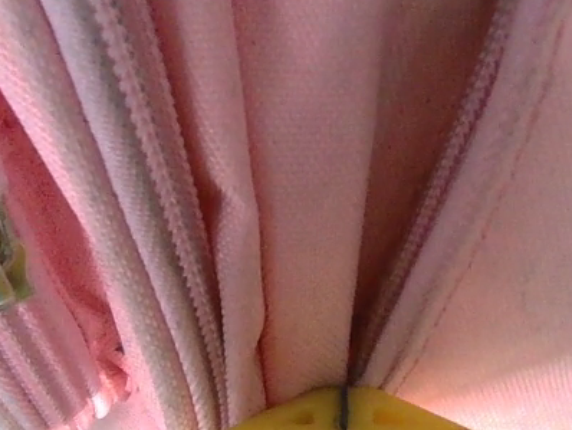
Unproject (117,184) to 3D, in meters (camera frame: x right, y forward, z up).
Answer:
(-0.023, 0.081, 0.004)

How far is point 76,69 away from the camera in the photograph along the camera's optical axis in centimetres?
7.4

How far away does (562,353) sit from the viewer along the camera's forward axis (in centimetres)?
11.0

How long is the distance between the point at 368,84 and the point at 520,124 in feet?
0.085

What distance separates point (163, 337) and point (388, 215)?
41 mm

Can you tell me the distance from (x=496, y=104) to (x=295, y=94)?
0.031 meters

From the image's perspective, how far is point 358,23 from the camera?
0.075m

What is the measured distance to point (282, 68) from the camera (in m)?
0.077

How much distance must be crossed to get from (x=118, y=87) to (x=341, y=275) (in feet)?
0.138

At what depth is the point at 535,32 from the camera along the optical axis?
0.263ft

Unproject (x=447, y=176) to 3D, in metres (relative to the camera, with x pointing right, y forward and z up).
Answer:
(0.026, 0.089, 0.006)

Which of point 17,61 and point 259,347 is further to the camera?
point 259,347

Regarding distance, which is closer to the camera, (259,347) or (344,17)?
(344,17)

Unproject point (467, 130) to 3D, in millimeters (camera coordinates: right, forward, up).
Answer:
(29, 86, 13)

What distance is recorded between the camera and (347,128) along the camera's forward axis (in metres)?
0.080

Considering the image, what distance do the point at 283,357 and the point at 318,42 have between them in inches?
1.99

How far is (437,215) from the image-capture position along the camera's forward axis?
0.089 meters

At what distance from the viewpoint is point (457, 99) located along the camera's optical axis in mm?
88

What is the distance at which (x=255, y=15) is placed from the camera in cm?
7.6
